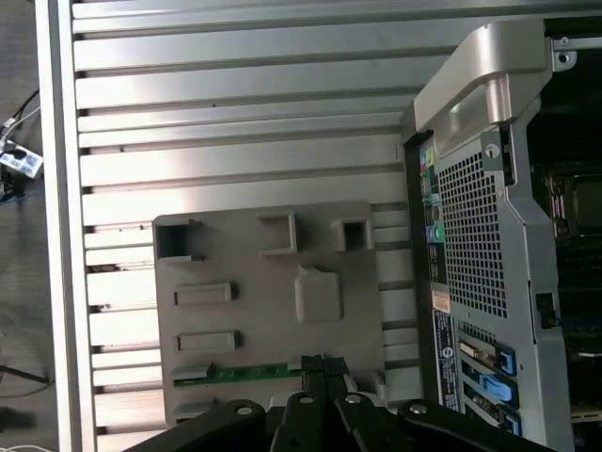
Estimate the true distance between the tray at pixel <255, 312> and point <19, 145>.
1229 mm

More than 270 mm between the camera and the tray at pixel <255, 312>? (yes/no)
Yes

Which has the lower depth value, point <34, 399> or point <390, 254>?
Point <390, 254>

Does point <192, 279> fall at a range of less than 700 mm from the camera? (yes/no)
Yes

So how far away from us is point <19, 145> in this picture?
1176 mm

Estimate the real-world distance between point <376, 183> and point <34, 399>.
1343 mm

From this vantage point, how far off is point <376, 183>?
378 mm

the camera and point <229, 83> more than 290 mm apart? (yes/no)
Yes

